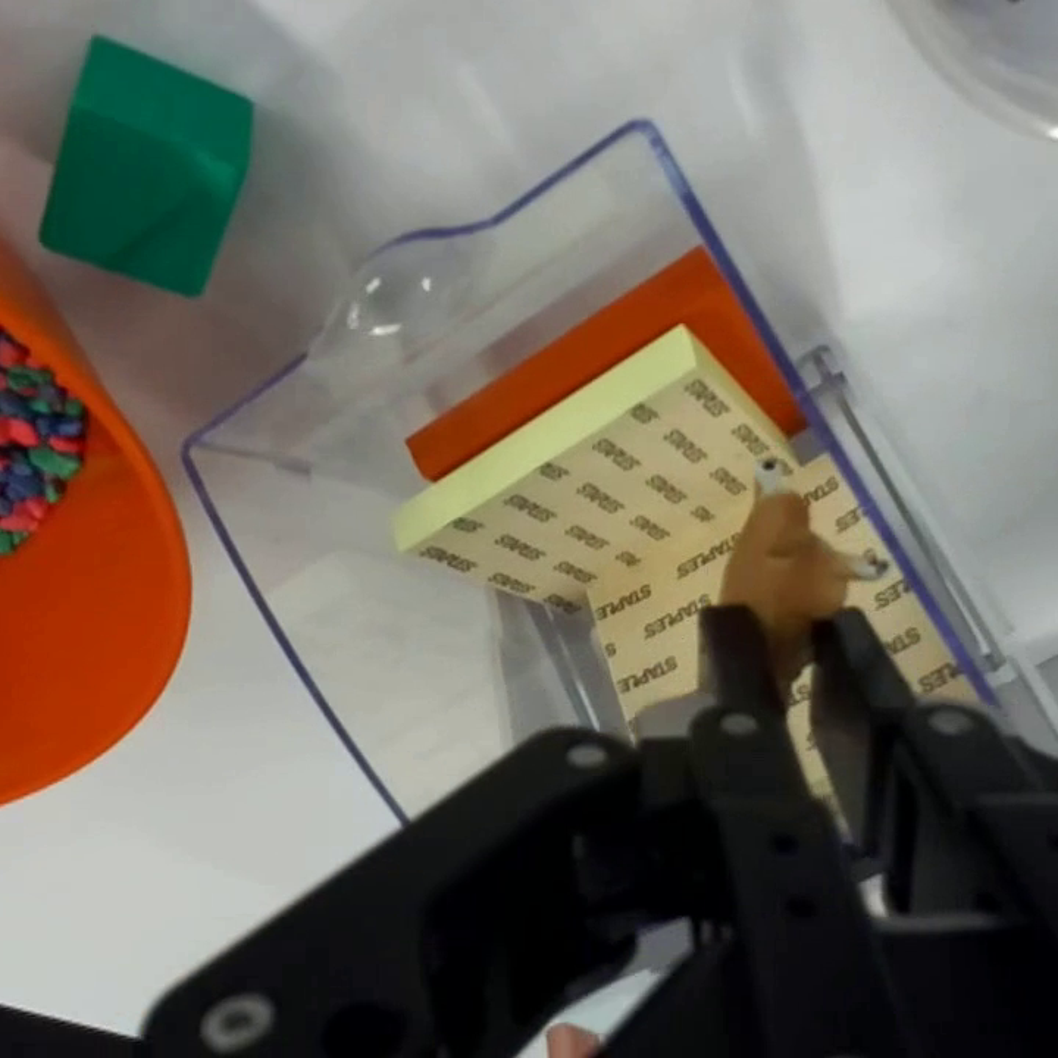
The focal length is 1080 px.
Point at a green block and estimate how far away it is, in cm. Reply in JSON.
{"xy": [153, 152], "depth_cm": 18.7}
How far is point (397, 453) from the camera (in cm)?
27.6
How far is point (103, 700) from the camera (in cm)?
23.7
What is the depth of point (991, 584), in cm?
36.6
